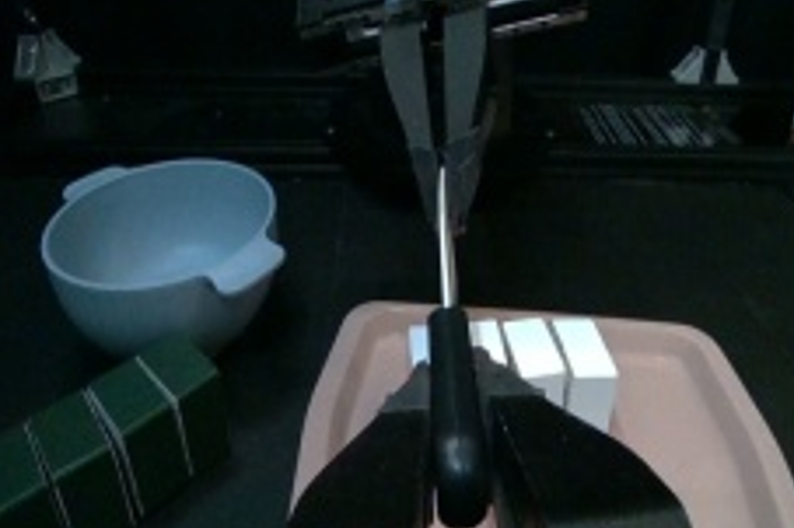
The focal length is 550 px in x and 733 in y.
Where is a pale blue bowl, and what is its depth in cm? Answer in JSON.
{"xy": [152, 239], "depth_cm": 33.9}
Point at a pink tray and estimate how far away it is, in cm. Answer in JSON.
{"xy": [743, 463], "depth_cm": 25.4}
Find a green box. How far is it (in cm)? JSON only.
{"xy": [99, 463], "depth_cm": 20.4}
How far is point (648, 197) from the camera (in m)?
0.456
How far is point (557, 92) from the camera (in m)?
0.625
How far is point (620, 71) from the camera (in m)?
0.662
